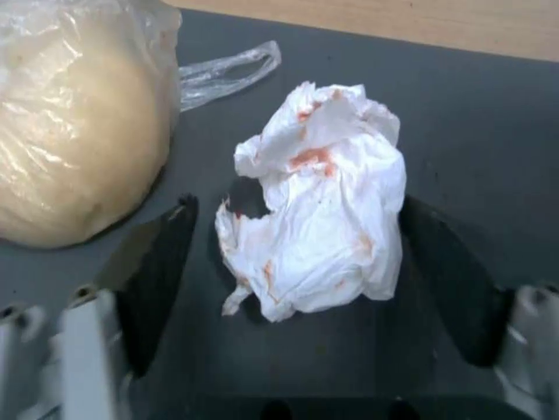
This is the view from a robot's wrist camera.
What's the z-distance of the crumpled white tissue at <326, 210> from the camera, in meters? Just the number.
0.100
How far away from the viewer does the beige ball at <75, 128> sit, in meters? Just the number.
0.096
what depth is the surface at <515, 209> at
Give it in meters. Just the number.
0.137
